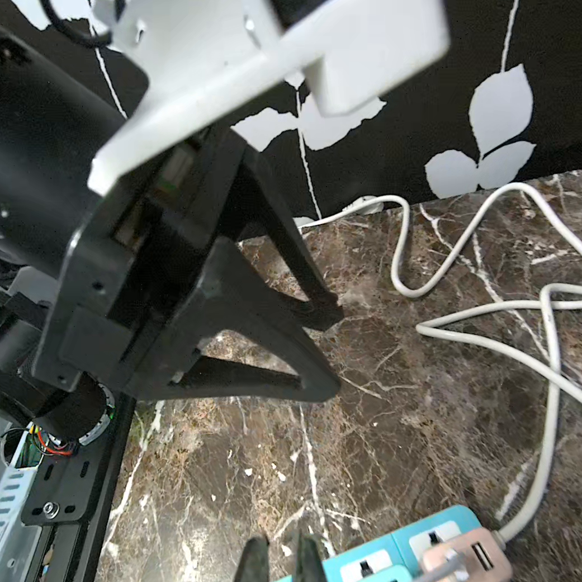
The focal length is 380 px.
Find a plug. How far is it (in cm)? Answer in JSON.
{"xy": [485, 573], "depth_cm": 19.4}
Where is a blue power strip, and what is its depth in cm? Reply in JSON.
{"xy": [384, 552], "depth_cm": 25.0}
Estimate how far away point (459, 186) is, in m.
0.540
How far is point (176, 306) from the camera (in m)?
0.114
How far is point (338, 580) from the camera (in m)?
0.246
